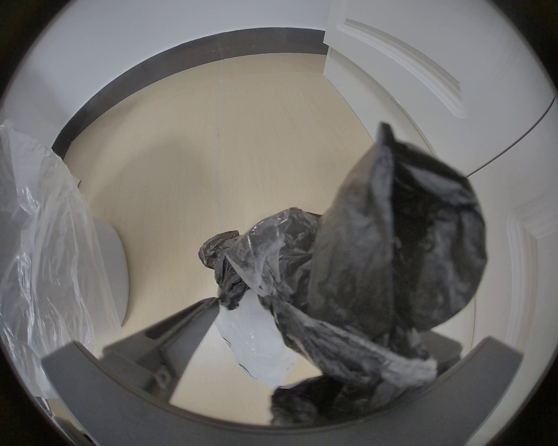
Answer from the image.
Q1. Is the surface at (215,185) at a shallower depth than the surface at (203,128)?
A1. yes

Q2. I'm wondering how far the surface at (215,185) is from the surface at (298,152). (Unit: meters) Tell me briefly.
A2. 0.124 metres or so.

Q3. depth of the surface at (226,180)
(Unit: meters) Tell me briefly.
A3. 0.188 metres from the camera.

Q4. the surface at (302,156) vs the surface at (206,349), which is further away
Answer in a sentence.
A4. I think the surface at (302,156).

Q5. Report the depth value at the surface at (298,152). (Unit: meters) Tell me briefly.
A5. Maybe 0.204 metres.

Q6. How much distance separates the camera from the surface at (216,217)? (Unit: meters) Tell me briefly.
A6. Roughly 0.174 metres from the viewpoint.

